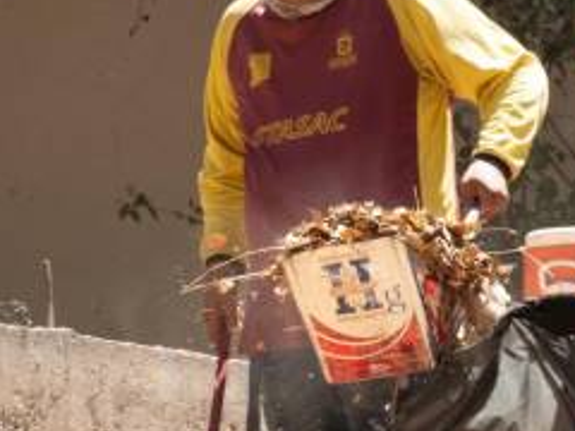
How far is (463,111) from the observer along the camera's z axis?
19.0 meters

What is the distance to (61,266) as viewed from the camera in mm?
21139

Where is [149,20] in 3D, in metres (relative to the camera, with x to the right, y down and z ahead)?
(-0.56, -0.79, 21.06)

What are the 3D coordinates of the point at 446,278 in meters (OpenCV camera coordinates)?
(0.29, 0.11, 9.34)

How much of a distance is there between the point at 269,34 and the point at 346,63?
237 millimetres

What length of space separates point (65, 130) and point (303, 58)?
10.9m

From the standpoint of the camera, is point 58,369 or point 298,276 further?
point 58,369

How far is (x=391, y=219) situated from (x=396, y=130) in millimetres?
1274

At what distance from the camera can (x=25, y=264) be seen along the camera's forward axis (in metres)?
21.1

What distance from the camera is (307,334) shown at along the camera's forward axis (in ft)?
33.1

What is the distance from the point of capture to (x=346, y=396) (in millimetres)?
10229

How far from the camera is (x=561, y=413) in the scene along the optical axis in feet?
30.5

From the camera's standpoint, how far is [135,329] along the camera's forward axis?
20.8 meters

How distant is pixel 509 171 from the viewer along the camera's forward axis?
395 inches

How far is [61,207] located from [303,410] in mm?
10808

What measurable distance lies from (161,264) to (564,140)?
1755mm

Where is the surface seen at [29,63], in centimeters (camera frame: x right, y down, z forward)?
(-105, -62, 2124)

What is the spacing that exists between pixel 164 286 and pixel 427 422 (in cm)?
1143

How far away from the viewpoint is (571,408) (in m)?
9.28
